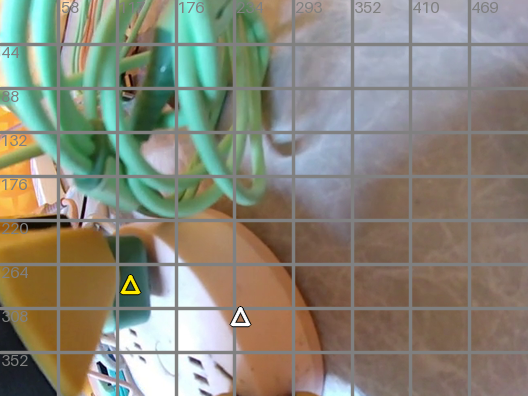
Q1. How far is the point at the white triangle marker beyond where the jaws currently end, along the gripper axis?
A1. about 7 millimeters

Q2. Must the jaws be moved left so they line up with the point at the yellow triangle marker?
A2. yep

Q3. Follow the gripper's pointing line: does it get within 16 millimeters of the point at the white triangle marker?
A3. nope

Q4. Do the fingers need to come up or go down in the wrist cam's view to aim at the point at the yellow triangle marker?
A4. up

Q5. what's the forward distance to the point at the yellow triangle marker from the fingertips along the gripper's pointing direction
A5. about 17 millimeters

